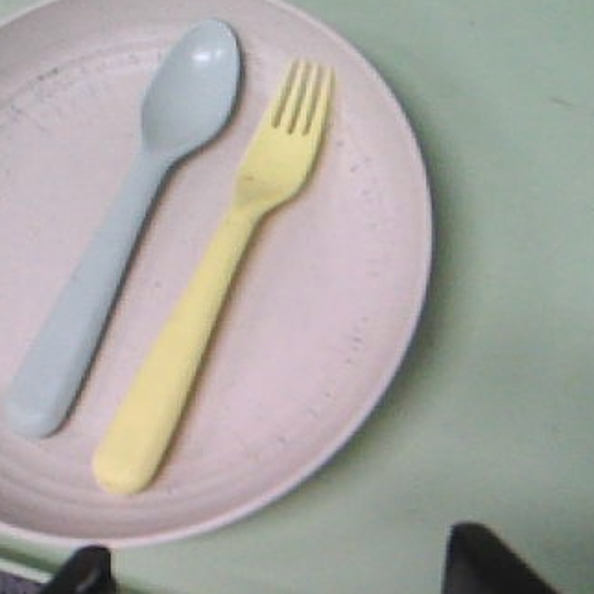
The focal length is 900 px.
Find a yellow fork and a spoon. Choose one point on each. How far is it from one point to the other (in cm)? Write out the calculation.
Yellow fork: at (286, 141), depth: about 31.3 cm
Spoon: at (189, 100), depth: about 33.3 cm
Gap across the image: about 4.1 cm
Depth gap = 33.3 - 31.3 = 2.0 cm
Straight-line distance = sqrt(gap across the image^2 + depth gap^2) = sqrt(4.1^2 + 2.0^2) = 4.6 cm
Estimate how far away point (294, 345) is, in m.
0.300
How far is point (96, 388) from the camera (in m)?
0.304
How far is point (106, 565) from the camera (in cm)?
10.1
